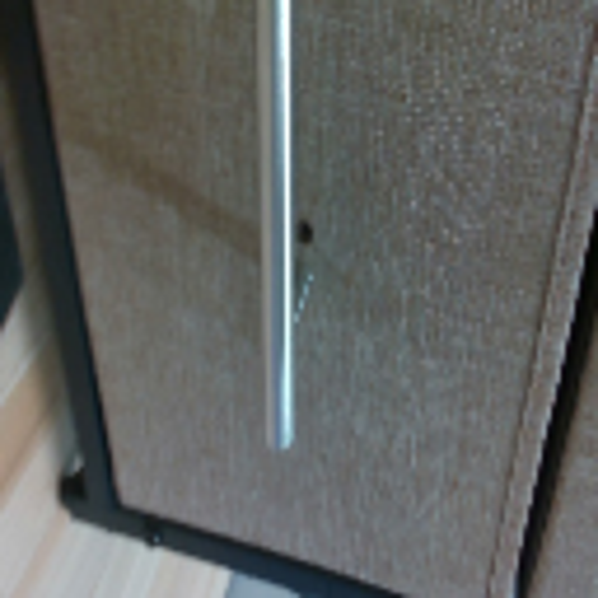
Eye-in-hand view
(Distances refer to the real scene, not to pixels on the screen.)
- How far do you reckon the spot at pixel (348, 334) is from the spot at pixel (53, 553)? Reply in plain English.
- Close to 20.1 cm.
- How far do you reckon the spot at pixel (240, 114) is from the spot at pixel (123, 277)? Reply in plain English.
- Close to 7.9 cm.
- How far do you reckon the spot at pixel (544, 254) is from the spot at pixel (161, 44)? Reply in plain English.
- Close to 13.7 cm.
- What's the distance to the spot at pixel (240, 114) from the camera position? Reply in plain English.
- Maybe 19.9 cm.
